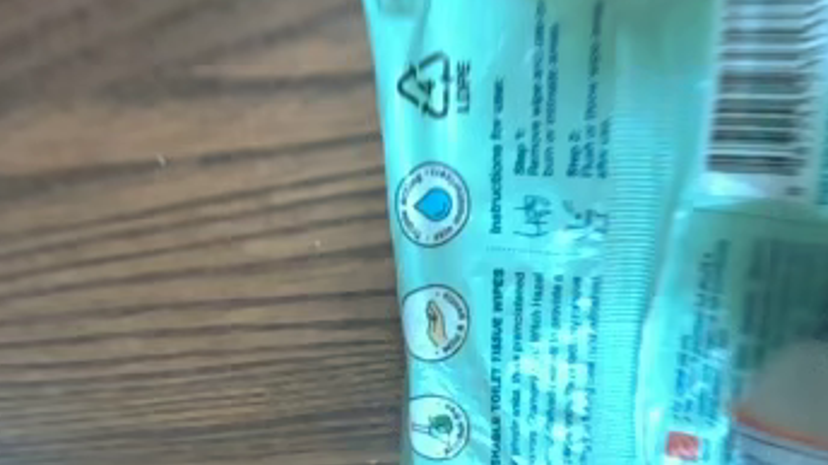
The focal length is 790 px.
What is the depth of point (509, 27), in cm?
11.1
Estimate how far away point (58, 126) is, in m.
0.150
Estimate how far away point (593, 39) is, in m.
0.110
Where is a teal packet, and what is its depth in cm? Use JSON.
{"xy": [641, 59], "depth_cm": 10.9}
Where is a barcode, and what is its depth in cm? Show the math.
Pixel: (776, 22)
Opposite edges: (717, 88), (825, 98)
Span in pixels = √((825 − 717)² + (98 − 88)²) = 108 px
True span ≈ 1.4 cm
Distance = focal length × true span / span in pixels = 790 × 1.4 / 108 = 10.2 cm
